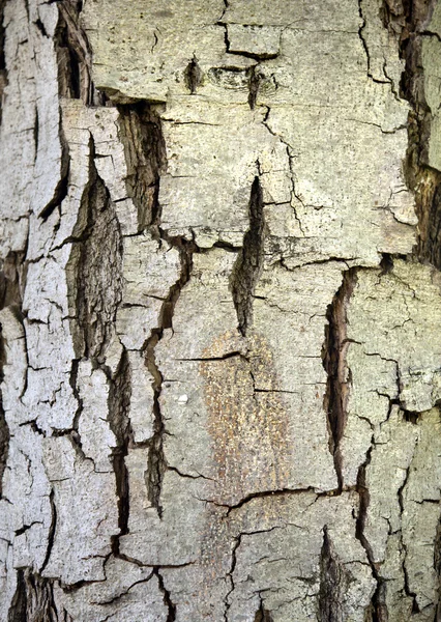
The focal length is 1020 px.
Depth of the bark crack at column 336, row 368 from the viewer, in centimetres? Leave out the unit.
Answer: 49.7
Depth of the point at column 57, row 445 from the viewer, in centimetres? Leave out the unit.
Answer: 50.2
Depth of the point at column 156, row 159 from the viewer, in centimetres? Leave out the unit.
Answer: 49.8
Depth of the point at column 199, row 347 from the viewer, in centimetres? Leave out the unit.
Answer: 48.7
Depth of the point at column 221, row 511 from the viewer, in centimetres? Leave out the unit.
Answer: 48.5
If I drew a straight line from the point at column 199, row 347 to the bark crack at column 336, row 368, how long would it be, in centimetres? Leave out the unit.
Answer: 6.9
